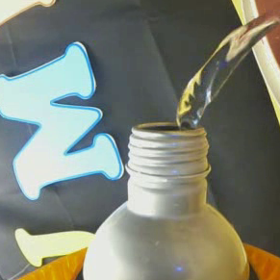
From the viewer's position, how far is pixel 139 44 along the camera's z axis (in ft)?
2.017

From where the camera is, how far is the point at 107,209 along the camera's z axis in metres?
0.663

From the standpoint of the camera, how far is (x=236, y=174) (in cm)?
58.2

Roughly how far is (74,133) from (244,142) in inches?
13.77

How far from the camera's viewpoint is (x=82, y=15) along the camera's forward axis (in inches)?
25.52

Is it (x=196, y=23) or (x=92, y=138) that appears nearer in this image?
(x=196, y=23)

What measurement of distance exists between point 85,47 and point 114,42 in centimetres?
7.0

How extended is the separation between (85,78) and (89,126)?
0.117 meters

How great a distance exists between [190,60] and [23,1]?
47.1 centimetres

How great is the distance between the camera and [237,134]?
1.886ft

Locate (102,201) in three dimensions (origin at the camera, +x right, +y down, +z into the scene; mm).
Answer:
(-82, 152, 664)

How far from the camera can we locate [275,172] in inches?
22.08

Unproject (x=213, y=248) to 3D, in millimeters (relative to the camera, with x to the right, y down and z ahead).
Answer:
(24, 43, 99)

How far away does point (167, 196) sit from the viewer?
0.333 feet

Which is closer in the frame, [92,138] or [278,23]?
[278,23]

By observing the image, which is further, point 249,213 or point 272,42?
point 249,213

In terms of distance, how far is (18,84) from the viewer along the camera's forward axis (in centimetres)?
70.4
